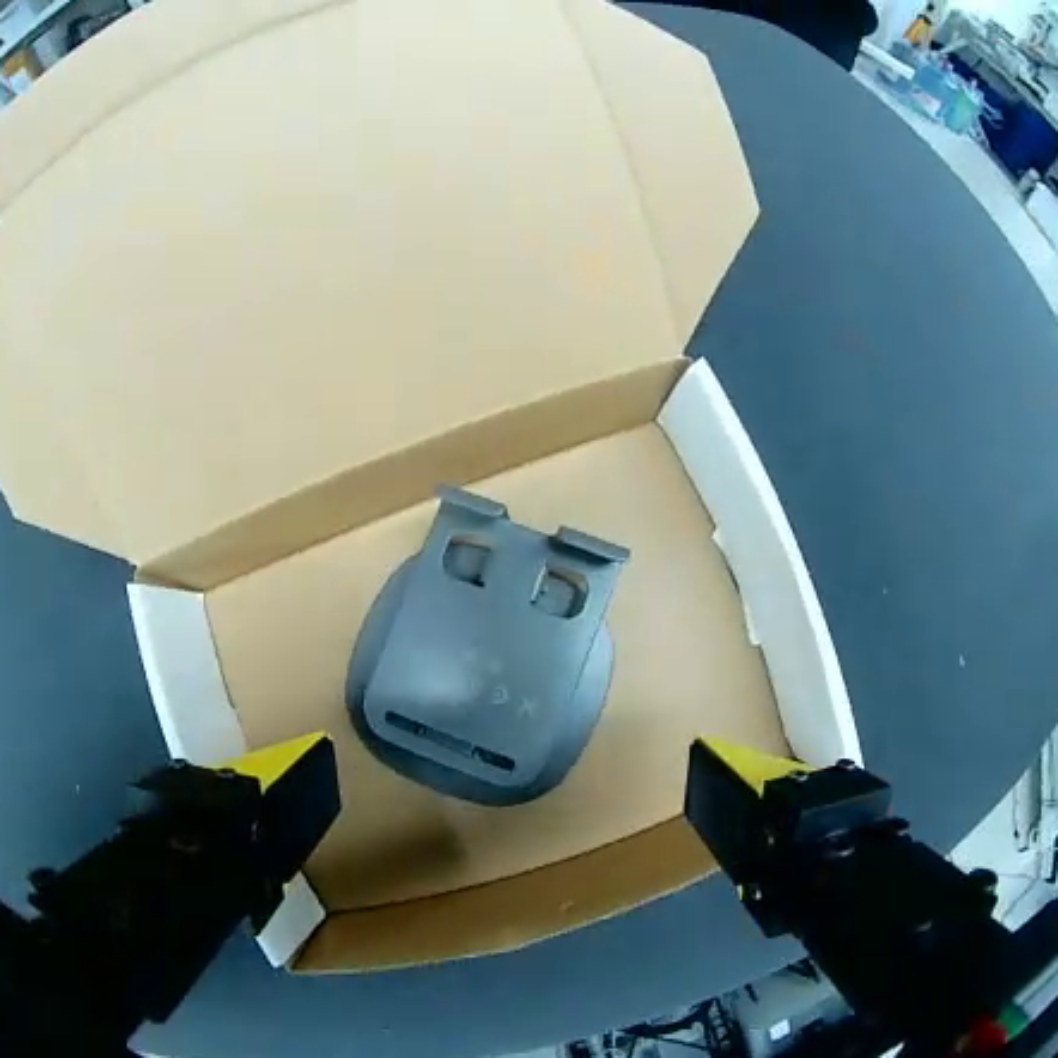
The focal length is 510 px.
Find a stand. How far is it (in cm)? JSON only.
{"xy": [482, 673], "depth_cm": 14.3}
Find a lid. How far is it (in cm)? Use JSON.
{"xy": [345, 240], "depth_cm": 10.3}
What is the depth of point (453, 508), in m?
0.150
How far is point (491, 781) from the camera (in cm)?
14.0
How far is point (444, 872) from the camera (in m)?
0.152
